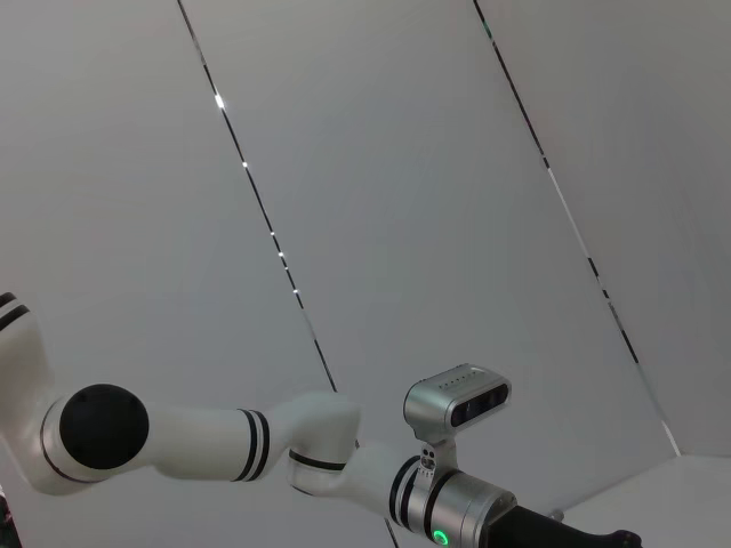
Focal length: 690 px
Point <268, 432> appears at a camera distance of 54 cm.
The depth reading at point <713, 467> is 90 cm.
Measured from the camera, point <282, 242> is 94 cm away.
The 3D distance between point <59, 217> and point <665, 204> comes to 75 cm.
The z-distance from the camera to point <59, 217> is 88 cm.
